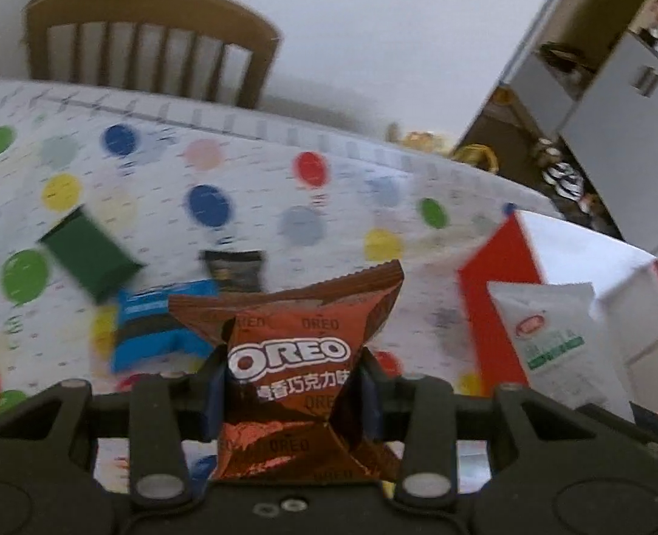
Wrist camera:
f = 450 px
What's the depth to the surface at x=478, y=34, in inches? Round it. 43 in
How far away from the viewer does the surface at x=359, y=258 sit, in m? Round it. 0.44 m
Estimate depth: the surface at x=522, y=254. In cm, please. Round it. 38 cm
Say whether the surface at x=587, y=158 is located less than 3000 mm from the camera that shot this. Yes
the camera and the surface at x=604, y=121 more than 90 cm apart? Yes
